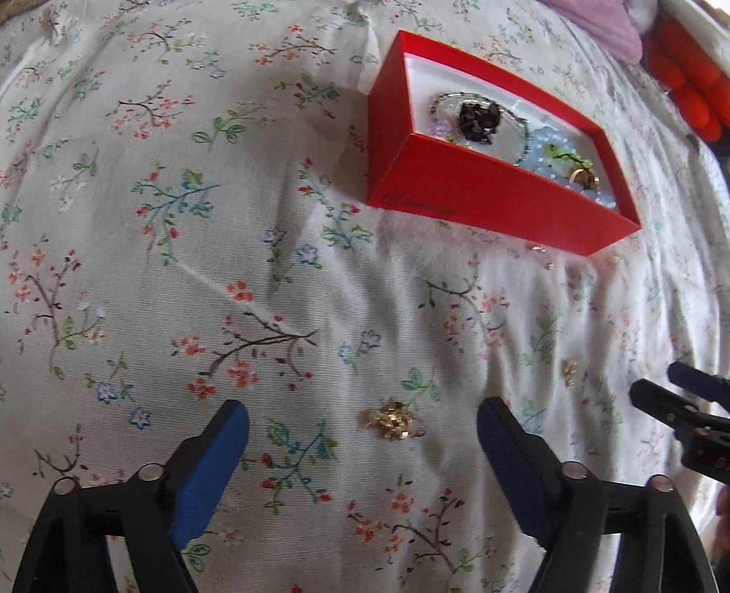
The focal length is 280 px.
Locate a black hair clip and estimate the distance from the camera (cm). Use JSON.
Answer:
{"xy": [477, 120], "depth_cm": 15.1}

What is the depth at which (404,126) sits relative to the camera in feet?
0.41

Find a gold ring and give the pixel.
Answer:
(582, 177)

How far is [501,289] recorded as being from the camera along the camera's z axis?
17.8 cm

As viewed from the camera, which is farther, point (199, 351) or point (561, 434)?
point (561, 434)

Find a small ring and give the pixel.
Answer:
(541, 252)

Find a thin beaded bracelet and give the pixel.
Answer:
(527, 132)

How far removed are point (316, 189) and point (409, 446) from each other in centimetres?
13.0

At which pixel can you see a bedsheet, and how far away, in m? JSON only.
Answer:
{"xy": [137, 227], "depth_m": 0.128}

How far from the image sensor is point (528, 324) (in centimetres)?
17.9

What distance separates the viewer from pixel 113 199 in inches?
4.99

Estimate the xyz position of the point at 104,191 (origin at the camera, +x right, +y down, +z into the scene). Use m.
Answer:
(-0.135, -0.059, 0.126)

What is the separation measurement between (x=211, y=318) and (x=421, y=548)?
0.469ft

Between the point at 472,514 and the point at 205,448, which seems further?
the point at 472,514

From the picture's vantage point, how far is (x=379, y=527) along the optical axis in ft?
0.41

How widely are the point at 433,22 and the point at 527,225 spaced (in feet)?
0.76

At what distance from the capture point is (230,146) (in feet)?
0.49

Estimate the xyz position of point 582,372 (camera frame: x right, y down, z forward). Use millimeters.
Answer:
(144, 44, 186)

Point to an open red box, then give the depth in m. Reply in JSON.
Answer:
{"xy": [479, 195], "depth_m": 0.157}

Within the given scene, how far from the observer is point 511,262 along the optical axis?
0.18m

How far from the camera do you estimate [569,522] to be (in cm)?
4.9

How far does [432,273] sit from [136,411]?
0.501ft

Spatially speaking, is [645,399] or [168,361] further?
[645,399]
